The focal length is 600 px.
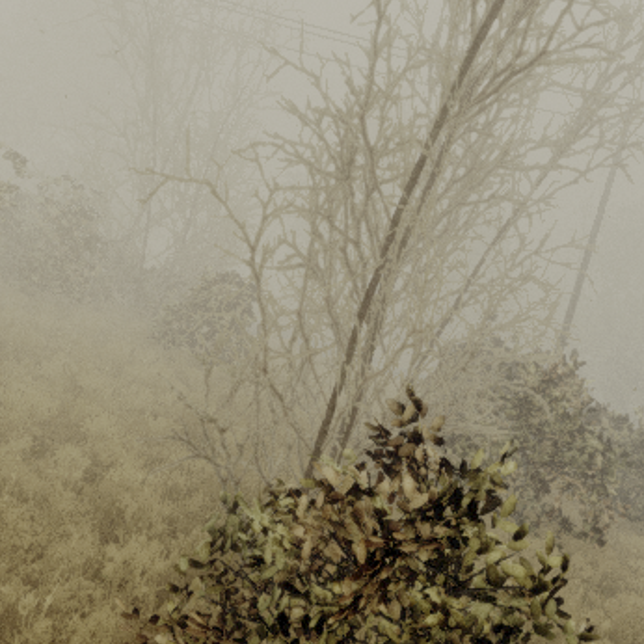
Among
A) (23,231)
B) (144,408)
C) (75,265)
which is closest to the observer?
(144,408)

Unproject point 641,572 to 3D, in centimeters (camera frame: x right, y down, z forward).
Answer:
(553, 423, 1031)

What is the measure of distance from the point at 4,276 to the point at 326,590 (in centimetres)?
1913

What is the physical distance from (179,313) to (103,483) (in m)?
9.89

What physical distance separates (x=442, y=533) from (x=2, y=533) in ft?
13.1

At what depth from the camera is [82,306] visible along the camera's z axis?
1919cm

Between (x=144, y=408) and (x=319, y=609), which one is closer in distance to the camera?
(x=319, y=609)

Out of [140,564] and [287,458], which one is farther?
[287,458]

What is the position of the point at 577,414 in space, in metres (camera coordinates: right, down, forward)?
(4.42, 1.53, 10.03)

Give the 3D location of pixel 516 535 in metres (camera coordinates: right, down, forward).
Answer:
(0.95, 1.00, 2.94)

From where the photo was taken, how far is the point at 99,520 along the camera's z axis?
6823 millimetres

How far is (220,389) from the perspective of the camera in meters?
13.0

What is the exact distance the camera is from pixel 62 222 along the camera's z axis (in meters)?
16.9

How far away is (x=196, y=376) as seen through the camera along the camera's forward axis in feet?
46.0

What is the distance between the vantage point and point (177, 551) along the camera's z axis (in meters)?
6.33

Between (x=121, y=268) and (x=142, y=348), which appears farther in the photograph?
(x=121, y=268)

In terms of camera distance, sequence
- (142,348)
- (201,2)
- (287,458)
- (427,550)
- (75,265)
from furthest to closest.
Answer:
(201,2), (75,265), (142,348), (287,458), (427,550)

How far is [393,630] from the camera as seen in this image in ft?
12.4

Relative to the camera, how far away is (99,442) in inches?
326

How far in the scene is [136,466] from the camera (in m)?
8.01
